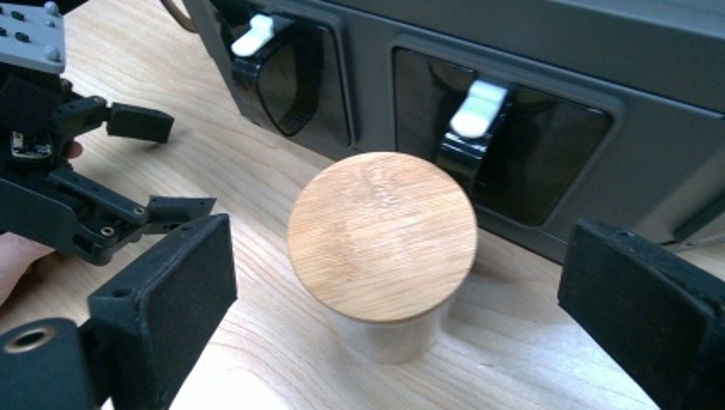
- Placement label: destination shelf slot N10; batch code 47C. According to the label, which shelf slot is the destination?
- The destination is shelf slot N10.
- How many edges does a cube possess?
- A cube possesses twelve edges.
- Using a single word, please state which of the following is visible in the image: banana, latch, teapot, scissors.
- Latch
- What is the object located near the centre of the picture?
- It is a round container with a wooden lid.
- What's the camera depth reading for point (624, 152)? (in centimeters)
- 12.2cm.
- Can you tell if the jar lid at (382, 233) is more than 30cm away from the camera? Reply YES or NO.
- NO.
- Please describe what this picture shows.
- A round container with a wooden lid stands on a light wood-grain surface between black gripper jaws, with a dark case bearing latches behind it and another black gripper to the left.
